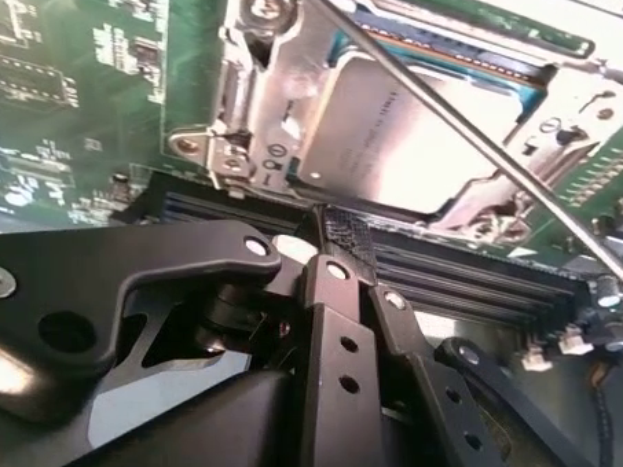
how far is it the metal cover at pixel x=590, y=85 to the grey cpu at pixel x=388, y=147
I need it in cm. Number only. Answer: 4.1
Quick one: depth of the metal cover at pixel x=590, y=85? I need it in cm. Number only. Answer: 10.2
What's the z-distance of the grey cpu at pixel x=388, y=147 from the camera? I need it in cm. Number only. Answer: 12.2
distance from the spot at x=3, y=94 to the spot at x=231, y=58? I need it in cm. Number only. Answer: 6.5
